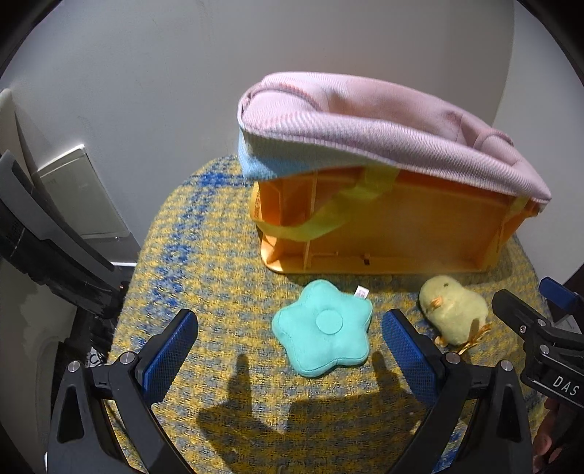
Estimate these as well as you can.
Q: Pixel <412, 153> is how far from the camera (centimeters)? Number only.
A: 9.7
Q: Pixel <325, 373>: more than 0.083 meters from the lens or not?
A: yes
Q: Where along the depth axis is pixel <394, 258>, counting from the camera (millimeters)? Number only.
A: 209
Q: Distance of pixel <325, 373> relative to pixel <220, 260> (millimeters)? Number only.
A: 143
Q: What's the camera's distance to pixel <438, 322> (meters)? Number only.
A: 0.159
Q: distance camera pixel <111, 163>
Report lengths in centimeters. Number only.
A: 37.0
